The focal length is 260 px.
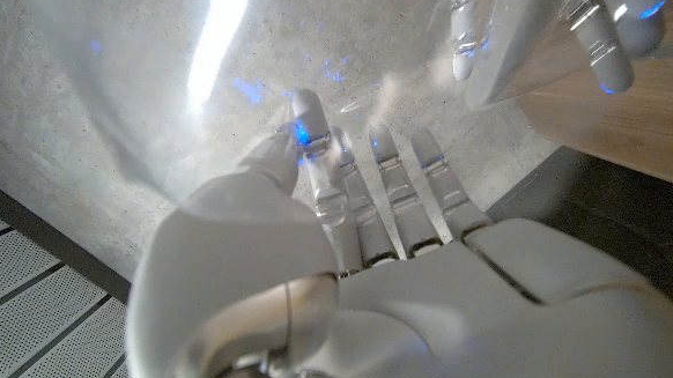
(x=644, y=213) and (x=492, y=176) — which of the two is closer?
(x=644, y=213)

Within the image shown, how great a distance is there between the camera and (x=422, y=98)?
78.2 cm

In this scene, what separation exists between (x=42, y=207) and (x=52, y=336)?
458 mm

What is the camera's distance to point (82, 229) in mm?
1052

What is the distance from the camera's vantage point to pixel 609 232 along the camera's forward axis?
47.0cm

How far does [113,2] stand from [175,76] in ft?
0.725

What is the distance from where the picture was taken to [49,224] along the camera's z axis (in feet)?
3.471

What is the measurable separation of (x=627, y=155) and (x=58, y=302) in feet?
5.498

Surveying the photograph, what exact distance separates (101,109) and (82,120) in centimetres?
8.6

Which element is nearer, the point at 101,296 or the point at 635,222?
the point at 635,222

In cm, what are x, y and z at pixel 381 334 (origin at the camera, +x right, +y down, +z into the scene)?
(1.0, 2.9, 5.4)

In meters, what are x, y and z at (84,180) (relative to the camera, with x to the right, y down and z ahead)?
(-0.932, -0.025, 0.983)

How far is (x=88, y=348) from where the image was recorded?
0.919 meters

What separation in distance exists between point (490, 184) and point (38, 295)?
62.40 inches

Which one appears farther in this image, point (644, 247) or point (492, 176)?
point (492, 176)

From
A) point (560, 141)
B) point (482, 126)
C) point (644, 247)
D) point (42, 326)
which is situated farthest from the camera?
point (42, 326)

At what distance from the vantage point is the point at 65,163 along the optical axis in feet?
3.162

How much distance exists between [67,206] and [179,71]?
71.1 centimetres

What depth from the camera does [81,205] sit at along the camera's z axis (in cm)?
101.7

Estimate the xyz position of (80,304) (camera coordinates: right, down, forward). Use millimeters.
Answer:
(-960, 401, 978)

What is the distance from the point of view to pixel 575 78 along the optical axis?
468 mm

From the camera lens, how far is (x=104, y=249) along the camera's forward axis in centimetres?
107.8

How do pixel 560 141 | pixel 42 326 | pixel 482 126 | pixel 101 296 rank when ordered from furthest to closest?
pixel 101 296 > pixel 42 326 > pixel 482 126 > pixel 560 141
